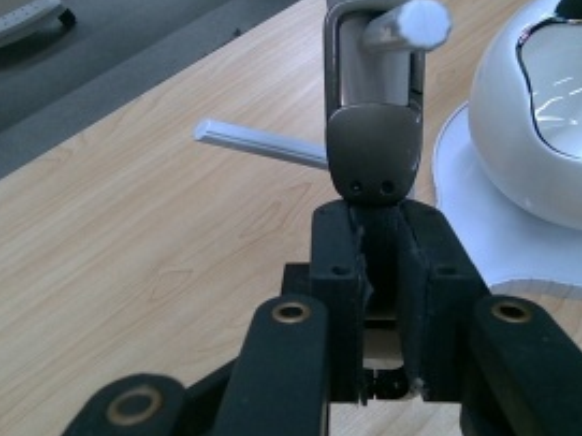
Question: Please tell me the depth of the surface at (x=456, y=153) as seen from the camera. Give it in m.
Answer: About 0.299 metres.

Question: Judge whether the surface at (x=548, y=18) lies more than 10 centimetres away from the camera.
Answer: Yep.

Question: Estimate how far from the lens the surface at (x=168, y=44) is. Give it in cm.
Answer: About 146.2 centimetres.

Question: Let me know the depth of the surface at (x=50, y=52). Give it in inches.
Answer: About 61.4 inches.

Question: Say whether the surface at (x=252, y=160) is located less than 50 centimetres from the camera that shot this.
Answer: Yep.

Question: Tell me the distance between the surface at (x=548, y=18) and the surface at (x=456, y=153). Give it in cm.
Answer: About 10.6 centimetres.

